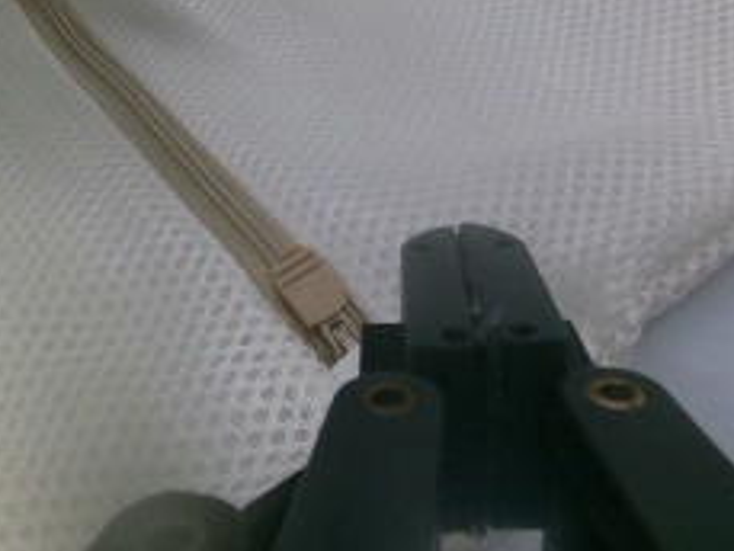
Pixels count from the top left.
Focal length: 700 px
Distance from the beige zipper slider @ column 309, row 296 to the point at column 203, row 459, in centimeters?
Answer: 3.5
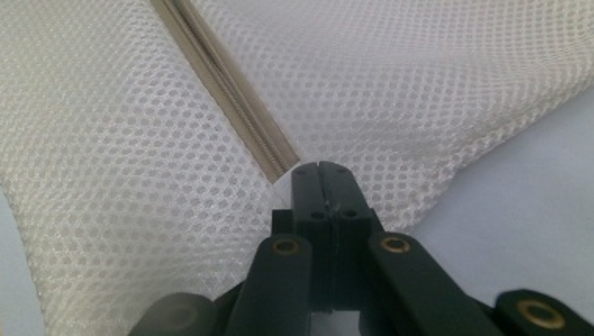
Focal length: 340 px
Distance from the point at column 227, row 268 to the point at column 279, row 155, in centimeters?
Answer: 3.5
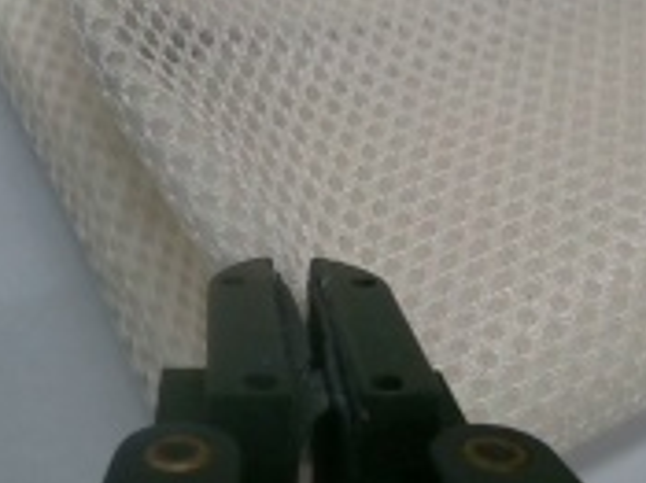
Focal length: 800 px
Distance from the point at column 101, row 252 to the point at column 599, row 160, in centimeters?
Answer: 8.0
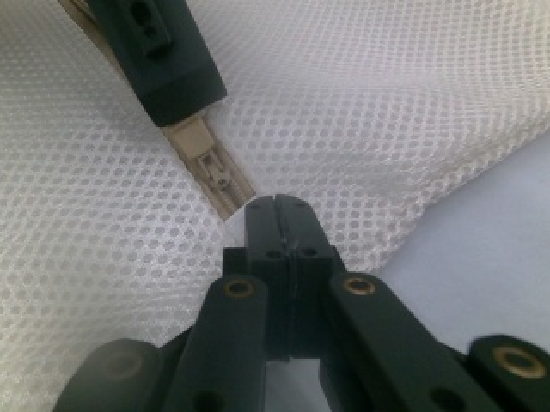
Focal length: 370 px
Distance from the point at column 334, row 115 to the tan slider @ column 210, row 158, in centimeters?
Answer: 3.7
